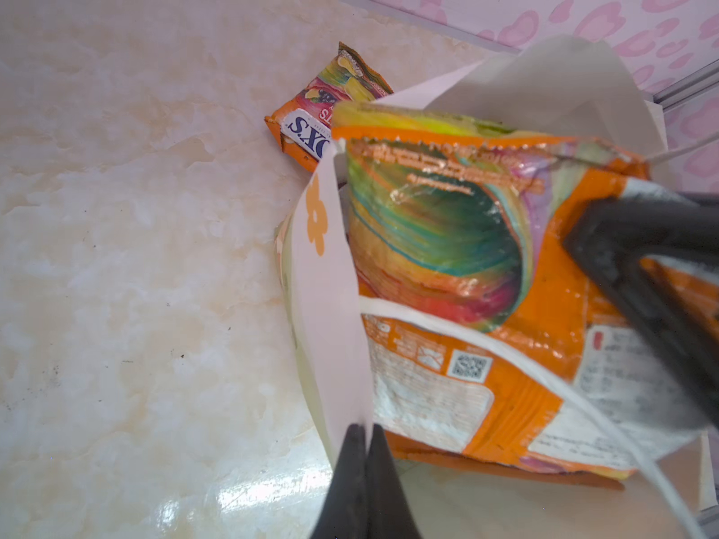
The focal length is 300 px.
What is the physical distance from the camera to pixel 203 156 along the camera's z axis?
31.4 centimetres

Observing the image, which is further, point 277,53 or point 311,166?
point 277,53

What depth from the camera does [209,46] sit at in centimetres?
32.6

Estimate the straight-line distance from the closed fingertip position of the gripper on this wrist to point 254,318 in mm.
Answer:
243

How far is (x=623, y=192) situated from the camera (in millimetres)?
73

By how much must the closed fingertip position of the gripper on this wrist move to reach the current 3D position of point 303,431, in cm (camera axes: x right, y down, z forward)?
(-6.1, 10.7, 21.9)

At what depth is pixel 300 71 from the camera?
35.5cm

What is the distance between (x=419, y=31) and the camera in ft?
1.35

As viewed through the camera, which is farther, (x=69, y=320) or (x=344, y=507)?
(x=69, y=320)

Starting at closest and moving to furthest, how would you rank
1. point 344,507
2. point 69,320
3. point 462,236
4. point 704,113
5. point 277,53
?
point 344,507 → point 462,236 → point 69,320 → point 277,53 → point 704,113

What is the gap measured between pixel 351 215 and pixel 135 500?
1.080 feet

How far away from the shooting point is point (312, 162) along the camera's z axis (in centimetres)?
32.0

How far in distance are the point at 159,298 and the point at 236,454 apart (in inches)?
6.24

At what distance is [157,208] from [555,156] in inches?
13.01

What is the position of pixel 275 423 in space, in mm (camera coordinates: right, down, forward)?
(-85, 146, 308)

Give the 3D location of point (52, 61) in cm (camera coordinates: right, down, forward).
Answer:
(-28.1, -17.9, 28.1)

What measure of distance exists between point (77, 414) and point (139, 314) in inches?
3.46

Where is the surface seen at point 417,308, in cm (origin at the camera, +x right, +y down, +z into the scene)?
(1.9, 1.2, 9.6)

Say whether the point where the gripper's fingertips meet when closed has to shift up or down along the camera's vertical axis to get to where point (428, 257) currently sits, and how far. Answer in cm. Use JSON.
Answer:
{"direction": "up", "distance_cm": 5.3}

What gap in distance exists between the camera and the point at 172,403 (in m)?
0.28

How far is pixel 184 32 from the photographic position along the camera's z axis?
31.9cm

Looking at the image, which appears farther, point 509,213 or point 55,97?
point 55,97

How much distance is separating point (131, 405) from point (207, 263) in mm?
134

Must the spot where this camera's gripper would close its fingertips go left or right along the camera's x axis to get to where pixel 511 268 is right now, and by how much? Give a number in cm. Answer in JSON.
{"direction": "right", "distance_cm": 4.2}

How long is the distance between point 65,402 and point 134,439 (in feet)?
0.20

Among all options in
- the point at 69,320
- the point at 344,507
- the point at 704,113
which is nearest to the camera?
the point at 344,507

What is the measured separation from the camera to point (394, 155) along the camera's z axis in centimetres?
8.4
